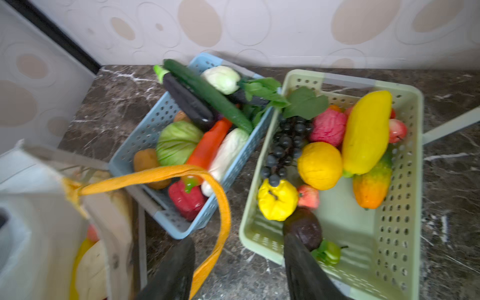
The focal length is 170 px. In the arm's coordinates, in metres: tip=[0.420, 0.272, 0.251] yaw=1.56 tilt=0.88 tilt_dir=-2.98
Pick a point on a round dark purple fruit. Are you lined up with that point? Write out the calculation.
Round dark purple fruit: pixel (304, 228)
Where the gripper would land if it went straight down: (263, 230)
Gap right in the image ≈ 0.062 m
Gap up in the image ≈ 0.005 m
Image right, in the arm's axes = (cos(yaw), sin(yaw)) = (cos(1.56), sin(1.56)) = (0.011, 1.000)
Image up, in the arm's axes = (-sin(yaw), cos(yaw)) = (-1.000, 0.011)
Move = gap right × image right + gap up × image up = 0.062 × (0.011, 1.000) + 0.005 × (-1.000, 0.011) = (-0.004, 0.062) m
New position = tip + move = (0.420, 0.272) + (-0.004, 0.062) = (0.416, 0.334) m
Length of the move = √((-0.004)² + 0.062²) = 0.062 m
Lined up (within 0.02 m)? 0.062 ≥ 0.02, so no
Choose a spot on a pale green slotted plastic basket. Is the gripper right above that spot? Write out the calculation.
Pale green slotted plastic basket: pixel (411, 182)
Where the gripper would land if it went straight down: (263, 230)
Gap right in the image ≈ 0.208 m
Gap up in the image ≈ 0.058 m
Image right, in the arm's axes = (cos(yaw), sin(yaw)) = (cos(1.56), sin(1.56)) = (0.011, 1.000)
Image up, in the arm's axes = (-sin(yaw), cos(yaw)) = (-1.000, 0.011)
Move = gap right × image right + gap up × image up = 0.208 × (0.011, 1.000) + 0.058 × (-1.000, 0.011) = (-0.056, 0.209) m
New position = tip + move = (0.420, 0.272) + (-0.056, 0.209) = (0.364, 0.481) m
Length of the move = √((-0.056)² + 0.209²) = 0.216 m
Lined up (within 0.02 m)? 0.216 ≥ 0.02, so no
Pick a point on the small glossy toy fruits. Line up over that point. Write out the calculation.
Small glossy toy fruits: pixel (319, 166)
Where the gripper would land if it went straight down: (263, 230)
Gap right in the image ≈ 0.094 m
Gap up in the image ≈ 0.085 m
Image right, in the arm's axes = (cos(yaw), sin(yaw)) = (cos(1.56), sin(1.56)) = (0.011, 1.000)
Image up, in the arm's axes = (-sin(yaw), cos(yaw)) = (-1.000, 0.011)
Move = gap right × image right + gap up × image up = 0.094 × (0.011, 1.000) + 0.085 × (-1.000, 0.011) = (-0.084, 0.095) m
New position = tip + move = (0.420, 0.272) + (-0.084, 0.095) = (0.336, 0.367) m
Length of the move = √((-0.084)² + 0.095²) = 0.127 m
Lined up before moving (within 0.02 m)? 0.127 ≥ 0.02, so no
